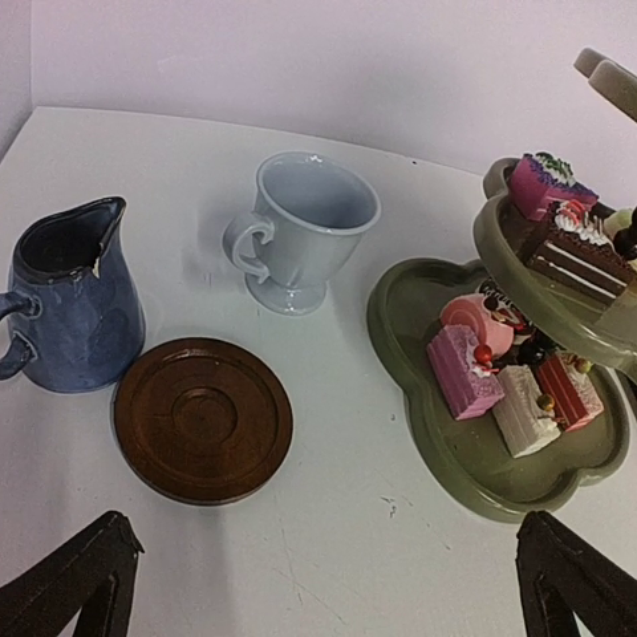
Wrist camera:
If the next step is grabbing the dark blue mug at (69, 308), which way, right or left in the camera image, should the gripper head?
left
To start with the rightmost of the two items in the image, which should the arm pick up, the pale mug at (287, 238) or the dark blue mug at (69, 308)?
the pale mug
